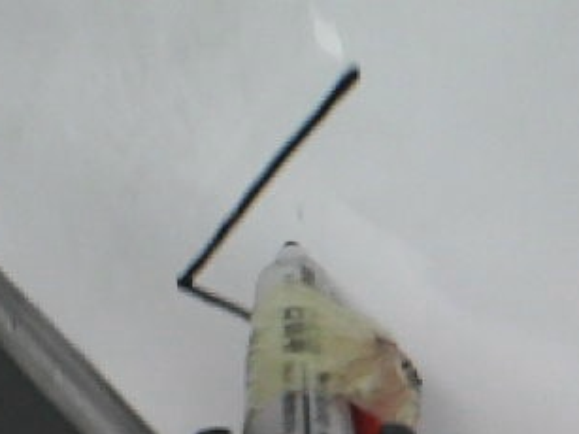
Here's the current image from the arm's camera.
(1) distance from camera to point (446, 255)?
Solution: 22.3 centimetres
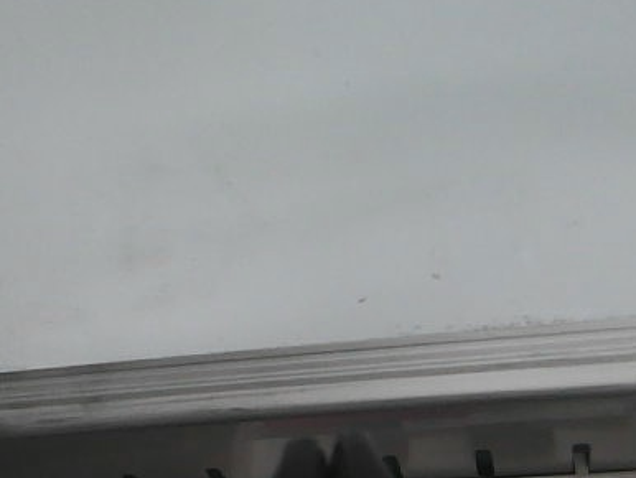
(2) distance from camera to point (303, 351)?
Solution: 23.1 centimetres
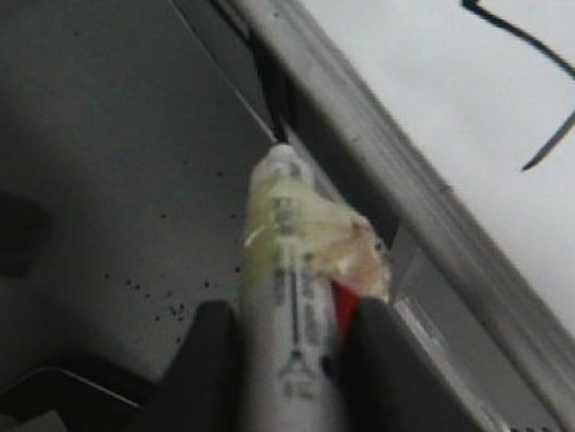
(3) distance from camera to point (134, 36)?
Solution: 125.3 centimetres
